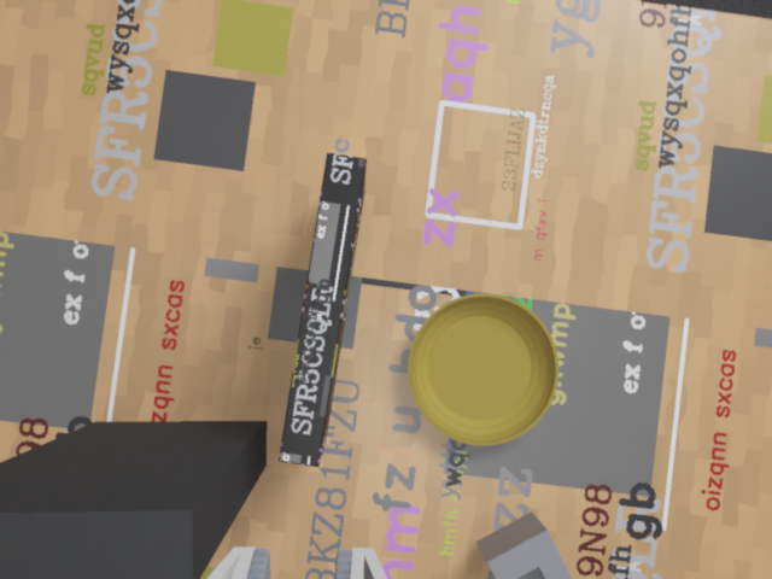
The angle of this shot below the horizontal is 87°.
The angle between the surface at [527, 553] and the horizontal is 0°.
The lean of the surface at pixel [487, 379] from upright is 90°.
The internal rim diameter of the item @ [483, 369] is 10 cm.
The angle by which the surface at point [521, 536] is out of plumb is 1°.
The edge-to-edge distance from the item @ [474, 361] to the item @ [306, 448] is 5 cm.
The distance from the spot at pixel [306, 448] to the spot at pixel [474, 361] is 16 cm.
